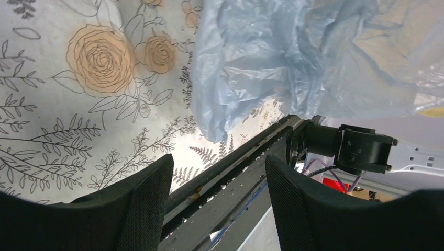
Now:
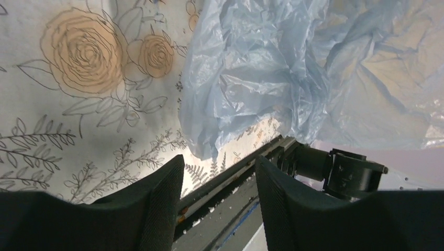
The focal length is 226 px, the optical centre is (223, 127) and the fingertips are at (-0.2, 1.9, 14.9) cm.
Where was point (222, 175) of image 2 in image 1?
[231, 156]
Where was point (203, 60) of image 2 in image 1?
[206, 58]
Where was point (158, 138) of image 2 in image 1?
[168, 126]
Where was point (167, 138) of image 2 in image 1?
[176, 125]
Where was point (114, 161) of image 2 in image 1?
[133, 147]
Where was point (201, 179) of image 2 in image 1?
[211, 160]
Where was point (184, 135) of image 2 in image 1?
[194, 122]
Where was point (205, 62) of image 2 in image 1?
[208, 59]
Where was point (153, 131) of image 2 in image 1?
[163, 120]
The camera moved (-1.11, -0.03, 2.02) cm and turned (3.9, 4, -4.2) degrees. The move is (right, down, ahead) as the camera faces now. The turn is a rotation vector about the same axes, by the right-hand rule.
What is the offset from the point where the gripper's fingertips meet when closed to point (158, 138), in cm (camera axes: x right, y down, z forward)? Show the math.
Same point in image 1: (168, 126)
Lens distortion: small
Without the rotation = (168, 126) rotated by (-3.9, -4, 4.2) degrees = (151, 137)
Shift in x = 151 - 158 = -7 px, too small to triangulate
Depth by eye ~ 15.6 cm
Right of the camera = (x - centre x) * depth / focal length = (158 - 223) * 15.6 / 226 = -4.5 cm
Down from the camera = (y - centre y) * depth / focal length = (138 - 127) * 15.6 / 226 = 0.8 cm
From the fingertips = (right, down, depth) - fingertips = (-4.5, 0.8, 15.6) - (-0.2, 1.9, 14.9) = (-4.3, -1.1, 0.7) cm
Between the fingers? maybe
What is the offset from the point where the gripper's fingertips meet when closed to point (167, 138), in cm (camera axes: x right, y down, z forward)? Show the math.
Same point in image 1: (176, 125)
Lens distortion: small
Without the rotation = (176, 125) rotated by (-3.9, -4, 4.2) degrees = (159, 136)
Shift in x = 159 - 167 = -8 px, too small to triangulate
Depth by eye ~ 16.4 cm
Right of the camera = (x - centre x) * depth / focal length = (167 - 223) * 16.4 / 226 = -4.1 cm
Down from the camera = (y - centre y) * depth / focal length = (138 - 127) * 16.4 / 226 = 0.8 cm
From the fingertips = (right, down, depth) - fingertips = (-4.1, 0.8, 16.4) - (-0.2, 1.9, 14.9) = (-3.9, -1.1, 1.5) cm
Between the fingers? no
